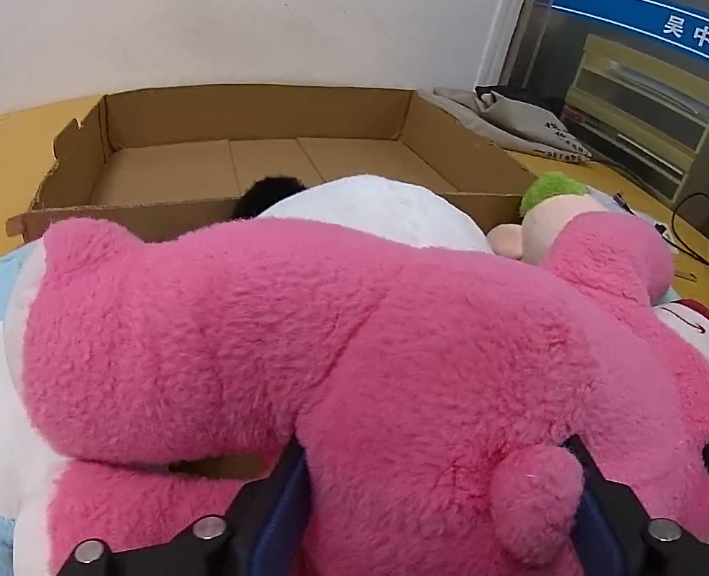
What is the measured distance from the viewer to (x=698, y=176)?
0.68 metres

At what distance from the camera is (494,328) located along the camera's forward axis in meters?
0.10

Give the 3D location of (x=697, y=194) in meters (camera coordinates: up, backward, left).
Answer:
(0.214, -0.692, -0.689)

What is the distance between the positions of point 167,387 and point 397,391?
5.9 cm

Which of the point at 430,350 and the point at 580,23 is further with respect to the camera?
the point at 580,23

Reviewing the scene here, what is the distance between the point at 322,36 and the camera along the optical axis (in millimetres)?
912

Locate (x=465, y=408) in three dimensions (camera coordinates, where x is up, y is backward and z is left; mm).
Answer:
(-27, -95, -25)

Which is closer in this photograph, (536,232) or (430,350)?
(430,350)

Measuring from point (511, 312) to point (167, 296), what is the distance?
87 millimetres

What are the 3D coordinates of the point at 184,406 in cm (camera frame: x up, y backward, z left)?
(-2.9, -10.6, 4.5)

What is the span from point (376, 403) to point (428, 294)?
0.03 metres

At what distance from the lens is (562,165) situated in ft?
2.55

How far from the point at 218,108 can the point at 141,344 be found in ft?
1.67

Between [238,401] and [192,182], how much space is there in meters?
0.40

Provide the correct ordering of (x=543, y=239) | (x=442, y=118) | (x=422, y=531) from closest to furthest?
(x=422, y=531) < (x=543, y=239) < (x=442, y=118)

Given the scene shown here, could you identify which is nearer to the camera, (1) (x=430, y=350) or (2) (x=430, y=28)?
(1) (x=430, y=350)

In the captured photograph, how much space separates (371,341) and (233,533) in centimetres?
5.4

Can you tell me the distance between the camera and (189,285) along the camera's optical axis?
0.11m

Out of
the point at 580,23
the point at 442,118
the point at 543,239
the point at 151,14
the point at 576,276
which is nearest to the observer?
the point at 576,276

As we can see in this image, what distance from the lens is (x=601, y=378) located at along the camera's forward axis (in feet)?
0.32

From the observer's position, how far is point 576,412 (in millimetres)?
95

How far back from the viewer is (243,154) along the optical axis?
53.0 cm

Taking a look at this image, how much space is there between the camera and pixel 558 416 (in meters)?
0.09
